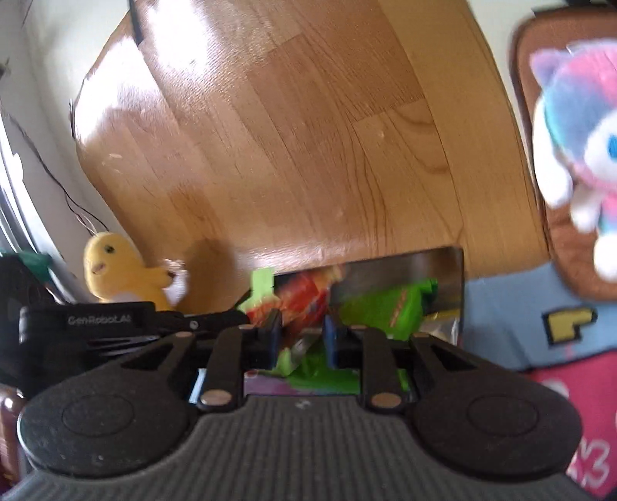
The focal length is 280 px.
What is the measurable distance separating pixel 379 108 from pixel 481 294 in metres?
0.22

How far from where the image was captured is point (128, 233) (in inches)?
23.13

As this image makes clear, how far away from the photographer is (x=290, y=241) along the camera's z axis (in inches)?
16.27

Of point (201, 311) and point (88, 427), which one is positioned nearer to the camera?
point (88, 427)

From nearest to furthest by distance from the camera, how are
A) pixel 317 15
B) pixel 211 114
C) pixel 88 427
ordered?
pixel 88 427, pixel 317 15, pixel 211 114

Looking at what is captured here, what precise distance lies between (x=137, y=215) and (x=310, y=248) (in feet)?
1.29

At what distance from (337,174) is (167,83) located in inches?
11.28

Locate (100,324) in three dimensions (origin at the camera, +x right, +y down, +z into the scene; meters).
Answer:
(-0.097, 0.038, 0.112)

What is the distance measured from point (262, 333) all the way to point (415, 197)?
272 millimetres

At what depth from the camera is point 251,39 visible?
269 mm

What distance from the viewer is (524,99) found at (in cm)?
18.6

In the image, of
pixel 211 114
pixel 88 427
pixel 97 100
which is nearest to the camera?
pixel 88 427

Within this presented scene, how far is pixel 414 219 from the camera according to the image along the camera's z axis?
0.32 m

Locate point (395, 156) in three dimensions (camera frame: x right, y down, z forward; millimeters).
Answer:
(105, -99, 293)

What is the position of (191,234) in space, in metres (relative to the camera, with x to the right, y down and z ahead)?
(-0.201, -0.023, 0.505)

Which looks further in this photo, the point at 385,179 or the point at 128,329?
the point at 385,179

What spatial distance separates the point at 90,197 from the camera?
57.7 centimetres

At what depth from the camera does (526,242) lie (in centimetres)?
24.7

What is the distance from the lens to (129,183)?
0.49m

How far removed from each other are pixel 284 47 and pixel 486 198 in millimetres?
280

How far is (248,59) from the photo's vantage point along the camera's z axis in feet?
0.94

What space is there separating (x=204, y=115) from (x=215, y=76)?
0.06m

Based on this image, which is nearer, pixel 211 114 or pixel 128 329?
pixel 128 329
